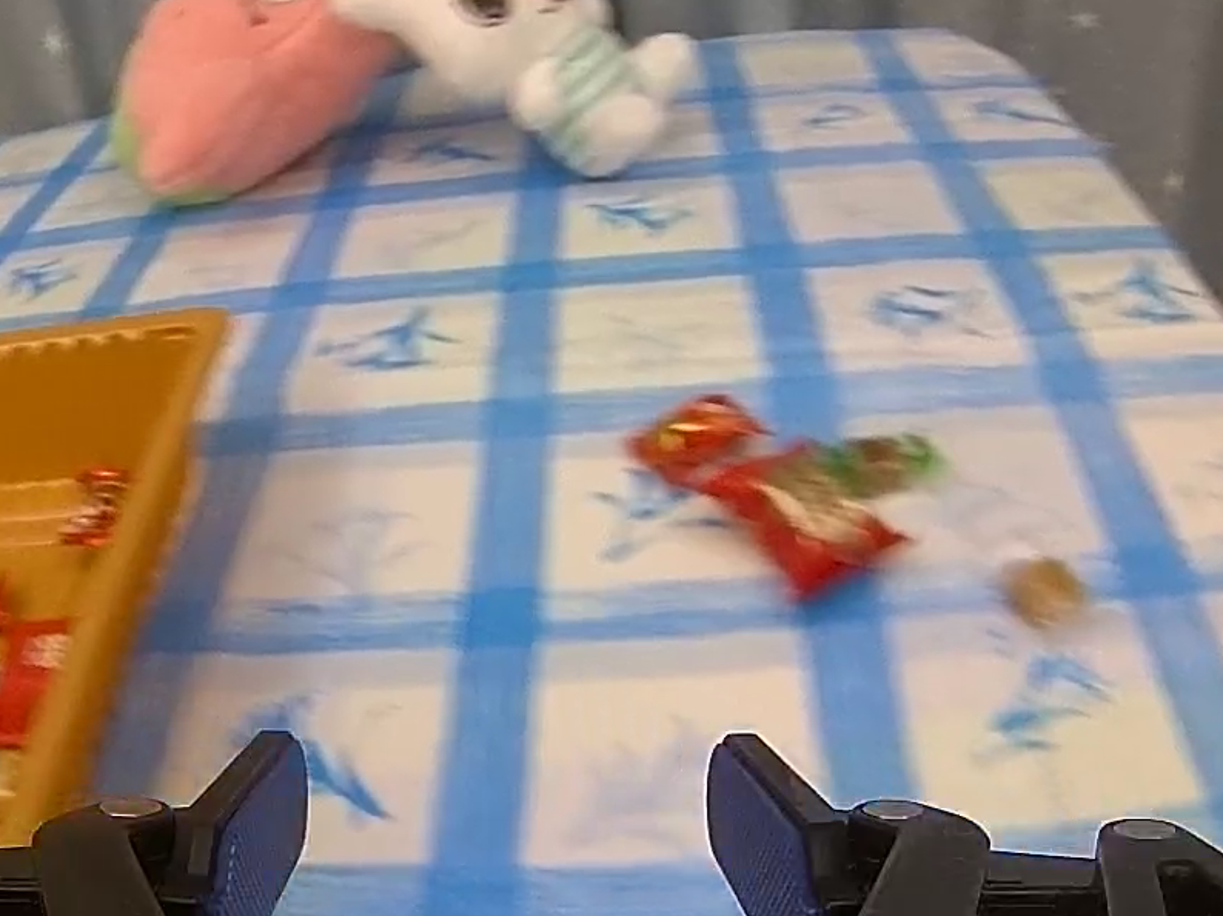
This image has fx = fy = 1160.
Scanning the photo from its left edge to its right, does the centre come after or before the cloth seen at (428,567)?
after
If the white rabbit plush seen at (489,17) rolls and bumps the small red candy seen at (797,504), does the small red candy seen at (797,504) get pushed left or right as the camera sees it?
right
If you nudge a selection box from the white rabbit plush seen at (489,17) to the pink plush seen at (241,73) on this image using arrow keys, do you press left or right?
left
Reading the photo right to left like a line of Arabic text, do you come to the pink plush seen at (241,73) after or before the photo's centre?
after
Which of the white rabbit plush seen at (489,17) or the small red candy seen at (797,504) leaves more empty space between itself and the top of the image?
the small red candy
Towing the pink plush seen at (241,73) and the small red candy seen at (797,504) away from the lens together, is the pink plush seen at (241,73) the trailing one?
no
